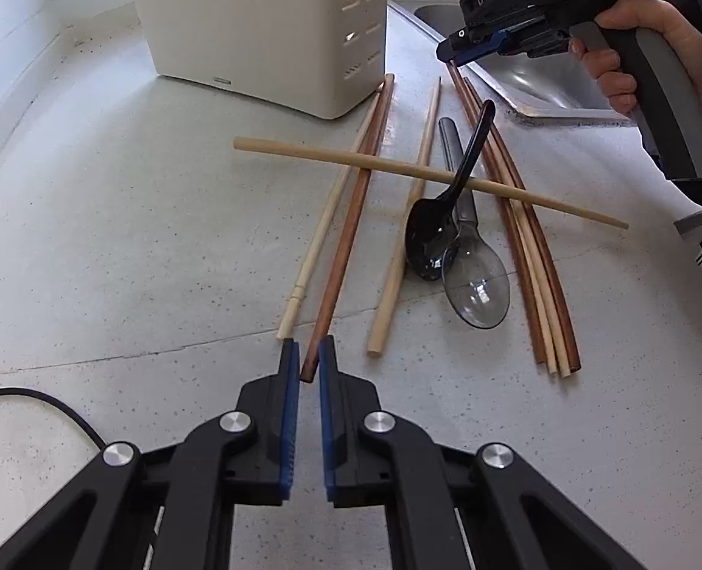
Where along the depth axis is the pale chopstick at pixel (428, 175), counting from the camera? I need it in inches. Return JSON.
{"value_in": 7.6}
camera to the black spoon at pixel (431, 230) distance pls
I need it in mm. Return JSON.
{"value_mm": 172}
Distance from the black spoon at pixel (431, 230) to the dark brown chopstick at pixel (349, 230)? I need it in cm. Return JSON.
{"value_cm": 4.0}
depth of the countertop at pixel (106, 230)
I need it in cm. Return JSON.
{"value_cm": 18.4}
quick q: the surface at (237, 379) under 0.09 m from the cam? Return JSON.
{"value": false}
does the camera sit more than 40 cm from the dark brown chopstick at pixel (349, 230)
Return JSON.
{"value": false}
